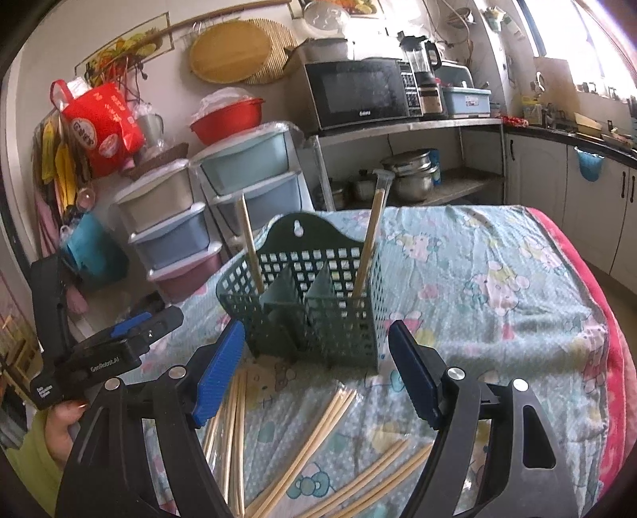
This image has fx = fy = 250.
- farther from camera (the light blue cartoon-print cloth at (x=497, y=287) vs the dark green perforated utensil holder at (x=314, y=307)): the light blue cartoon-print cloth
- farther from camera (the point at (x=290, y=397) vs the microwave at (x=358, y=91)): the microwave at (x=358, y=91)
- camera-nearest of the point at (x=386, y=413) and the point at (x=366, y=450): the point at (x=366, y=450)
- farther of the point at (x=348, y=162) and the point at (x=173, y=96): the point at (x=348, y=162)
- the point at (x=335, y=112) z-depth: 71.3cm
